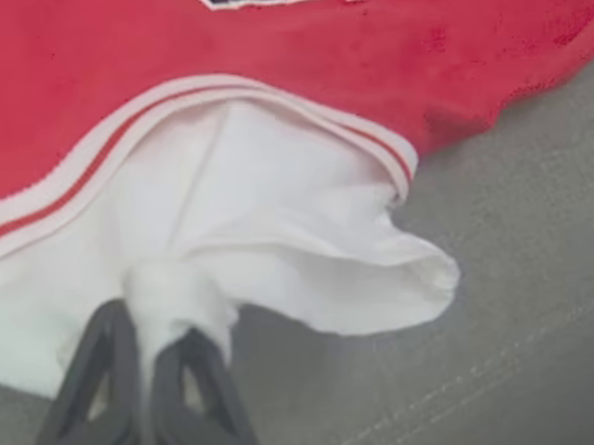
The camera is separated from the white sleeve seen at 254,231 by 6.1 in.
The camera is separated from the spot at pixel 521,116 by 11.3 in.
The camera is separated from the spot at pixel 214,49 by 9.1 in.
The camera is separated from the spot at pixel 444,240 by 9.6 in.
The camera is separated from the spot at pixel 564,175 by 11.2 in.
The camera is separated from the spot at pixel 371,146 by 7.3 in.
